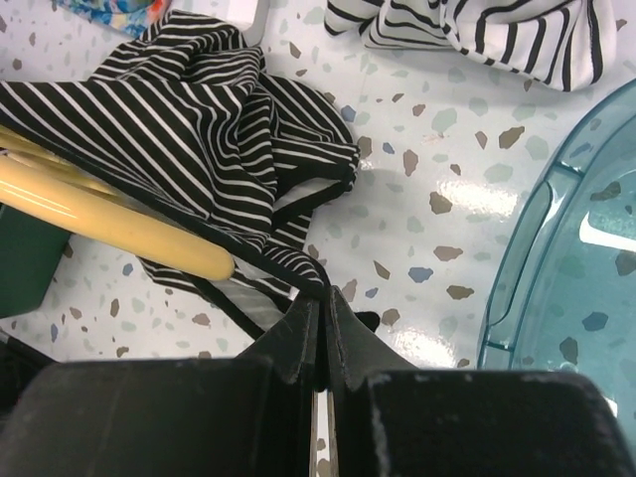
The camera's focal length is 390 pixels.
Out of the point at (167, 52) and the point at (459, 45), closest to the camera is the point at (459, 45).
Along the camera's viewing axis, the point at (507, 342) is 20.9 centimetres out.
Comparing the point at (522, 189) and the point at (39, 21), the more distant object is the point at (39, 21).
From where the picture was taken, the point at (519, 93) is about 28.4 centimetres away.
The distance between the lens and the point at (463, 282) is 29.6 centimetres.
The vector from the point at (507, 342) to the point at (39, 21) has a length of 61.7 centimetres.
